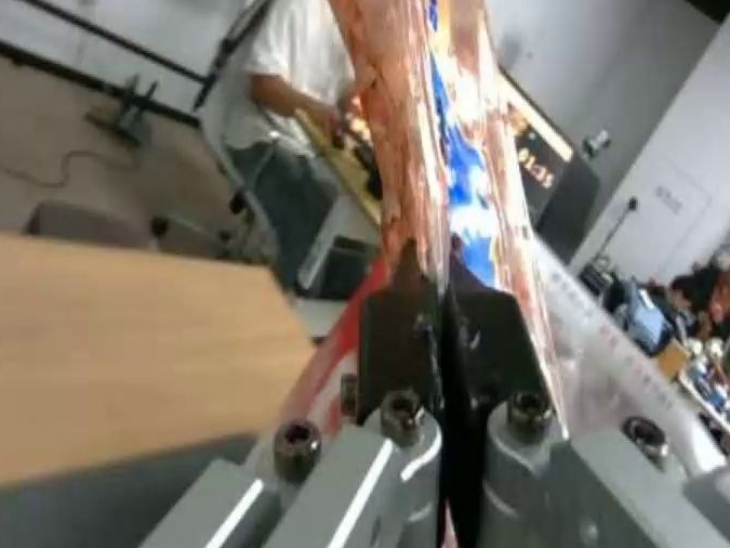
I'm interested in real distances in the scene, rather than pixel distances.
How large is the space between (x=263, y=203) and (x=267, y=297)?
1154mm

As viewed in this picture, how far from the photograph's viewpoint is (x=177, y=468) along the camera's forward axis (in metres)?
0.531

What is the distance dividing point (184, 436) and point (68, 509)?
0.139 m

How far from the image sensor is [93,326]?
591 mm

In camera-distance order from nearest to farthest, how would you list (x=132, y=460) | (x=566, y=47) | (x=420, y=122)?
(x=420, y=122), (x=132, y=460), (x=566, y=47)

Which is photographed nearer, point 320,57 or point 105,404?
point 105,404

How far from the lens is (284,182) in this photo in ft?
6.258

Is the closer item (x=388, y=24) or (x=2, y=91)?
(x=388, y=24)

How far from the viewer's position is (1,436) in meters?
0.443

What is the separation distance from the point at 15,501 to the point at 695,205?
17.216 feet

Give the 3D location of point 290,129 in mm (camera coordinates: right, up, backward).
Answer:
(-268, 394, -1926)

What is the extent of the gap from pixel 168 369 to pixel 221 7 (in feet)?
9.260

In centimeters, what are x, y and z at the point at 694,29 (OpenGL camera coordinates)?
(316.9, 175.9, -493.9)

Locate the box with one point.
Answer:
(426,54)

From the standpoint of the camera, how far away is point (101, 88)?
112.62 inches

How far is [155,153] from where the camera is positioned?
285.2 centimetres

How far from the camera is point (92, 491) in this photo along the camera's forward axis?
46.1 cm

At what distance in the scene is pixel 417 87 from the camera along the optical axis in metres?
0.140
